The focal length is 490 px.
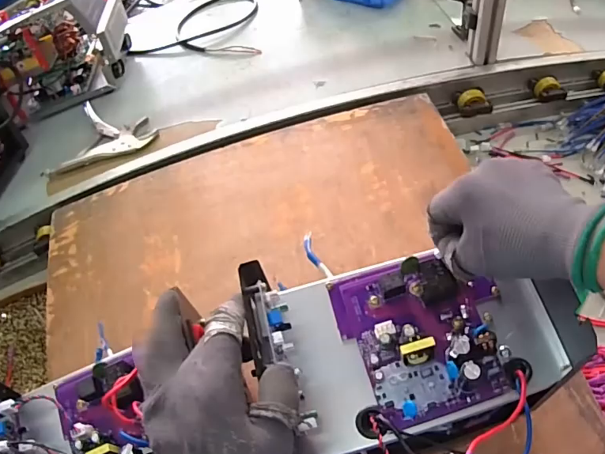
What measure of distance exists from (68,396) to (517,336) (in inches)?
15.63

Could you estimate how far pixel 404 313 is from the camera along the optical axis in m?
0.368

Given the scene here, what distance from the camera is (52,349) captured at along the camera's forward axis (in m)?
0.599

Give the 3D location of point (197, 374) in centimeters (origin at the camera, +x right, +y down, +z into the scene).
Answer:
(-6.7, 8.7, 28.2)

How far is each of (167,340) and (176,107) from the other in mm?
551

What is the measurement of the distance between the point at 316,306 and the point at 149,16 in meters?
0.917

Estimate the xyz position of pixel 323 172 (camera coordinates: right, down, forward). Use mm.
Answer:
(28, -74, 657)

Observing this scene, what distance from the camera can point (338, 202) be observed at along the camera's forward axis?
24.57 inches

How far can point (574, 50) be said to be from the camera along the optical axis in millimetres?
745

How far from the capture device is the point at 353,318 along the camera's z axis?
0.378m

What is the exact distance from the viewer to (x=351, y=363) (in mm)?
370

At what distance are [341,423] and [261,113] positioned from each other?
1.695 feet

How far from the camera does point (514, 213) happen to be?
27.2cm

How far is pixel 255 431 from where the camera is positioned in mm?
262

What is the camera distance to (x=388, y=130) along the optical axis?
685mm

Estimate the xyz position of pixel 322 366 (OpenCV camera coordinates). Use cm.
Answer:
(1.4, 11.1, 37.9)
